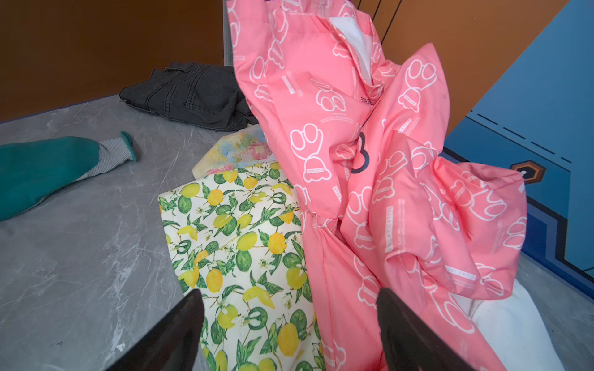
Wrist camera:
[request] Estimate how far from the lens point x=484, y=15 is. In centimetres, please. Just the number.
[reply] 31.9
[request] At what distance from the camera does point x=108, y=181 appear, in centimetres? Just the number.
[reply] 30.8
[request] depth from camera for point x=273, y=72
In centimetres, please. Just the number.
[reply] 19.9
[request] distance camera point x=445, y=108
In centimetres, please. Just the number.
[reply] 22.5
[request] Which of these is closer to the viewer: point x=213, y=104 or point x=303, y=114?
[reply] point x=303, y=114
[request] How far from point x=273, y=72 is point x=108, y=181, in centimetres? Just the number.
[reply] 29.2
